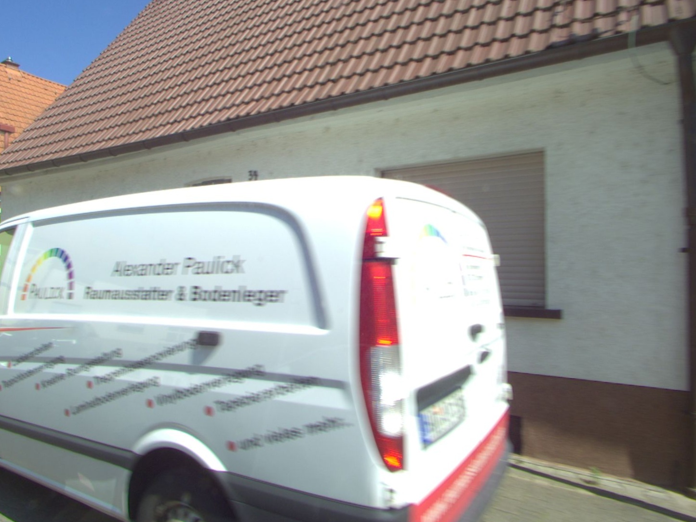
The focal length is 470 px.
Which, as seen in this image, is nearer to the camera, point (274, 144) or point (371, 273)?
point (371, 273)

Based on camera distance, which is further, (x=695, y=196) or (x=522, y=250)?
(x=522, y=250)

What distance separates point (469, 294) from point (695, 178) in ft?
7.88

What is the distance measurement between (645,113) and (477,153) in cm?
124

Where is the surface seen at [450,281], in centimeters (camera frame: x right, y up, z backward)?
(43, -8, -204)

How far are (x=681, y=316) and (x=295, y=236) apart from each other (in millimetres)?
3301

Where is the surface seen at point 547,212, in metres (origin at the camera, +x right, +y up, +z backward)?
(1.69, 0.40, -4.22)

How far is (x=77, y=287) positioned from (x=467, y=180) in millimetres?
3439

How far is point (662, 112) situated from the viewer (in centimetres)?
375

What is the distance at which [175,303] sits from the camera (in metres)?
2.06

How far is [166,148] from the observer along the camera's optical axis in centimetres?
610

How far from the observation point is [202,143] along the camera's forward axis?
5.75 m

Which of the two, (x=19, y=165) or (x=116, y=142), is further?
(x=19, y=165)

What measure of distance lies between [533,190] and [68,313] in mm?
3711

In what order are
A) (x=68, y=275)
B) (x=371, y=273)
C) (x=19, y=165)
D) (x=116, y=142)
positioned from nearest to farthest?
(x=371, y=273)
(x=68, y=275)
(x=116, y=142)
(x=19, y=165)

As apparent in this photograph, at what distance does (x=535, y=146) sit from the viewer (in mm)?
4140

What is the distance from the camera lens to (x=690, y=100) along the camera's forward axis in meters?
3.53

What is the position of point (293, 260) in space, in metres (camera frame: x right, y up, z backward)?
(-0.19, 0.00, -1.66)

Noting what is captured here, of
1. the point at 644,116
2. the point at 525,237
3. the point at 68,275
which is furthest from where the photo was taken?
the point at 525,237

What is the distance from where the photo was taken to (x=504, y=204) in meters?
4.38

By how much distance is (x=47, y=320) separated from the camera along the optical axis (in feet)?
8.03

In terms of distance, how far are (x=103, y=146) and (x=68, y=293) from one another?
5096 mm

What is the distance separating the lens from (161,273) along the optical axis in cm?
214
